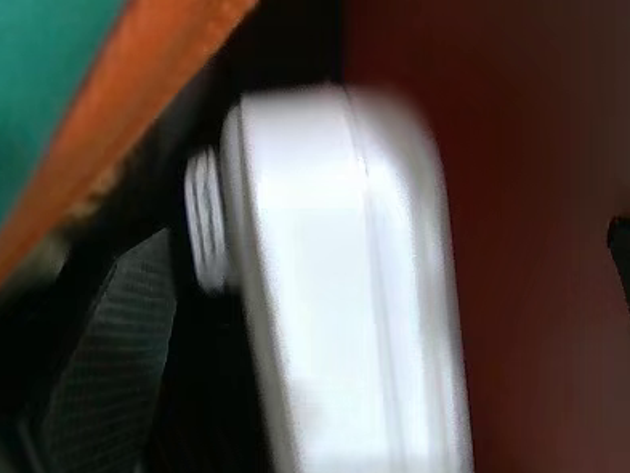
Point x=66, y=470 — depth?
(A) 6.3cm
(B) 4.5cm
(C) 3.2cm
-> (A)
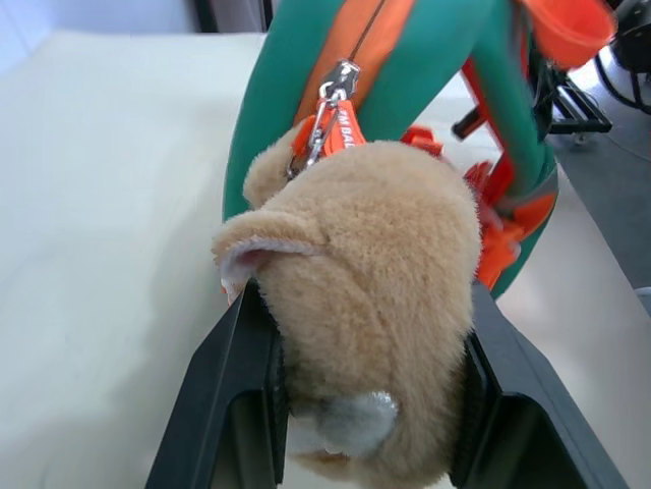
The orange zipper tag located at x=344, y=125 — depth?
(A) 11.9cm
(B) 21.1cm
(C) 37.5cm
-> (A)
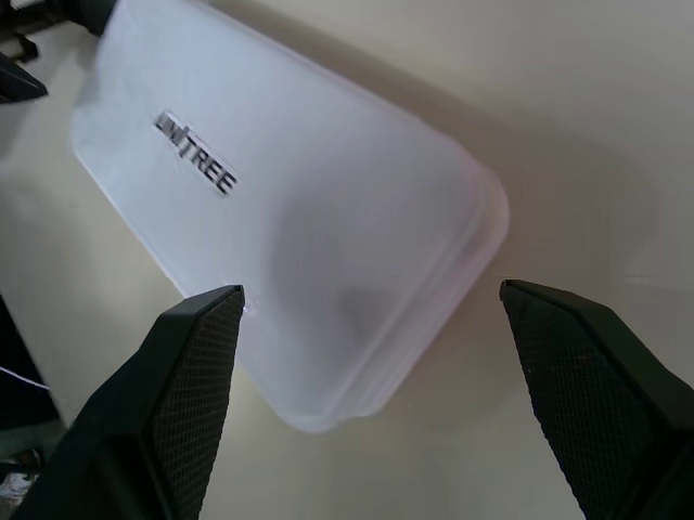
Point x=635, y=423 — depth?
(A) 5.9cm
(B) 3.7cm
(C) 2.3cm
(D) 9.4cm
-> (A)
